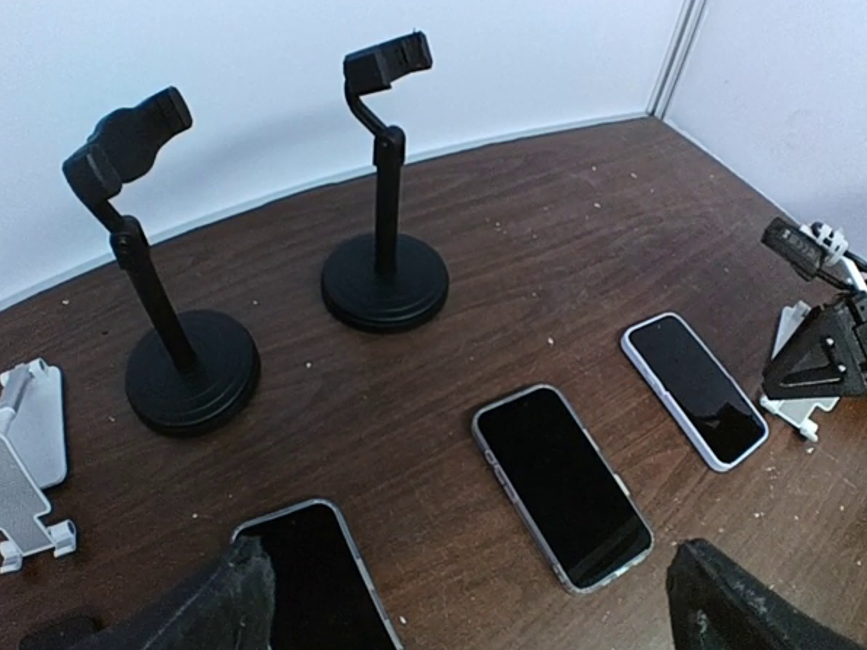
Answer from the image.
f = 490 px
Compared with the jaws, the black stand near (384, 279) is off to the left.
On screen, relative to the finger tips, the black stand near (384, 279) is higher.
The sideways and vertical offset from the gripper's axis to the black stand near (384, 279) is 74 mm left and 52 mm down.
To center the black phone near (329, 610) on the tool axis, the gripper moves 83 mm left and 170 mm down.
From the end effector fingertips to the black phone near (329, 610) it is 210 mm.
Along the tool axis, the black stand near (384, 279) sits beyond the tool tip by 324 mm.
